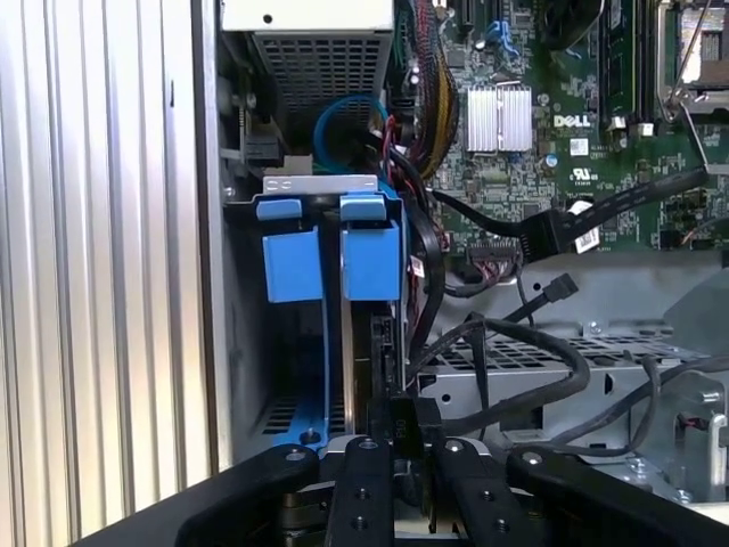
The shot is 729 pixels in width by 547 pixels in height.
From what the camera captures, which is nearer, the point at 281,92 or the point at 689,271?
the point at 281,92

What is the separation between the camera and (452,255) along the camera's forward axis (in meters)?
0.31

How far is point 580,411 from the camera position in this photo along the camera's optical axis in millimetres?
237

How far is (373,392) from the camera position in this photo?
17.8 cm

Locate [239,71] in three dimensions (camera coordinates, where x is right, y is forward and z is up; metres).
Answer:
(-0.052, 0.184, 0.085)

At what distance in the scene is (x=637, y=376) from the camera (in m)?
0.24

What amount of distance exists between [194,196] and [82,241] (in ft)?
0.28

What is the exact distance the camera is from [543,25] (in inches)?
11.52

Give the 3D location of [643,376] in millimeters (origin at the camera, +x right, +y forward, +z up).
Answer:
(148, 238, -52)

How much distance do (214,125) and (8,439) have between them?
1.028 feet

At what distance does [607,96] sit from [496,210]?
10.6cm

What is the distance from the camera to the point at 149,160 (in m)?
0.32

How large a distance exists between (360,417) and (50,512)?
29.5 cm

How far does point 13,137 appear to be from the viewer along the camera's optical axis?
31.4 cm

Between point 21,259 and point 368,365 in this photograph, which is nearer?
point 368,365

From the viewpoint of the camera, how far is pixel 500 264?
31.1 cm

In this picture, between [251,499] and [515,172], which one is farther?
[515,172]

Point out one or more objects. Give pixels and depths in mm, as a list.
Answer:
- black plug (402, 417): 152 mm
- motherboard (512, 171): 310 mm
- disk (360, 354): 179 mm
